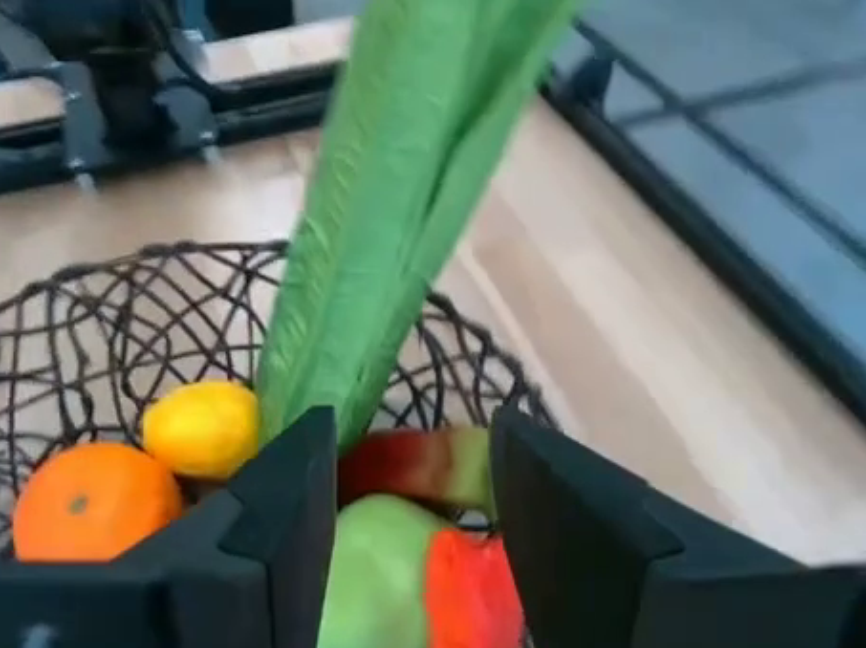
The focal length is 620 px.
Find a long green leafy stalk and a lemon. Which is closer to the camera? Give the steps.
Long green leafy stalk: pixel (450, 56), depth: about 21.9 cm
Lemon: pixel (203, 421), depth: about 30.9 cm
Compare the depths: 21.9 < 30.9
Answer: long green leafy stalk
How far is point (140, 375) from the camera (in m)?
0.39
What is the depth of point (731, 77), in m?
2.12
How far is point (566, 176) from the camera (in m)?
0.51
